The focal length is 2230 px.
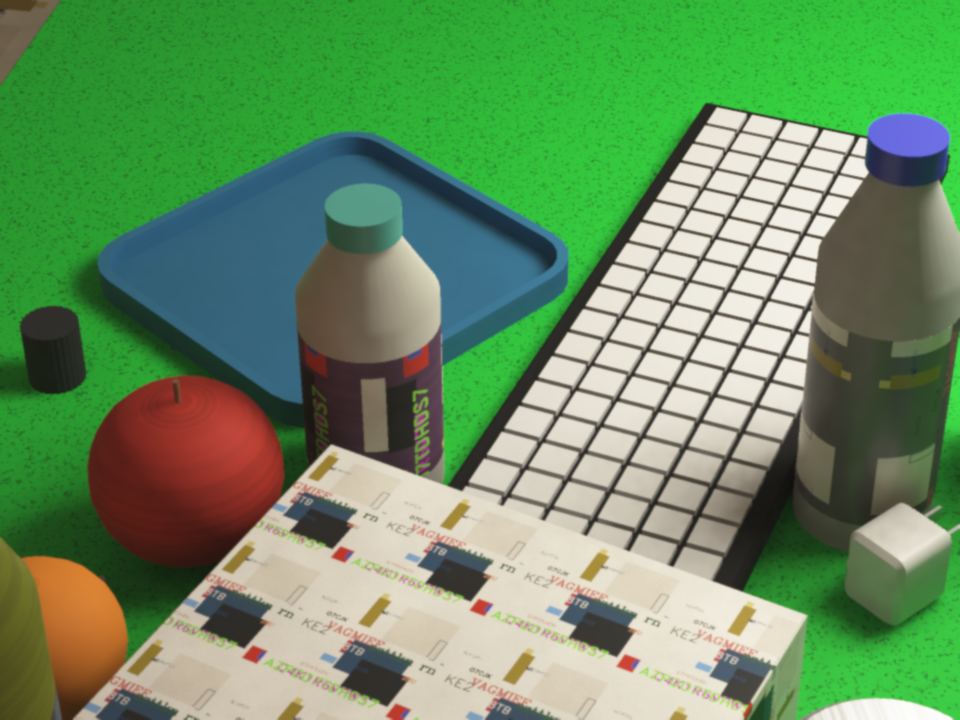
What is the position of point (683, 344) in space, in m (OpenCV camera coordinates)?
(0.091, -0.007, 0.995)

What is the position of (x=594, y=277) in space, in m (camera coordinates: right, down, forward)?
(0.053, -0.038, 1.042)

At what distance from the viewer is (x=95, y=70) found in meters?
1.224

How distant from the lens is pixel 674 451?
36.89 inches

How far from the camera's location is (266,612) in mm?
806

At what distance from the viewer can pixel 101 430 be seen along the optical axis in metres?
0.885

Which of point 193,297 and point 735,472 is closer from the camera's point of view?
point 735,472

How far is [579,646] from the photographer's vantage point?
2.596 feet

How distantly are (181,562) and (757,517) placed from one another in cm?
23.3

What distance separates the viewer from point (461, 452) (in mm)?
964

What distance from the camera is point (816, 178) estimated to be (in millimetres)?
1101

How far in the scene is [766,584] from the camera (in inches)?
35.32

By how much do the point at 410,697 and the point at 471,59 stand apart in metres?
0.537

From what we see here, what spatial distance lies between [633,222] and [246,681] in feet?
1.248

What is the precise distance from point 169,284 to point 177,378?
170mm

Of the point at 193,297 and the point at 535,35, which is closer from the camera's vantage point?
the point at 193,297

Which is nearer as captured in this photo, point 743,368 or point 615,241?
point 743,368
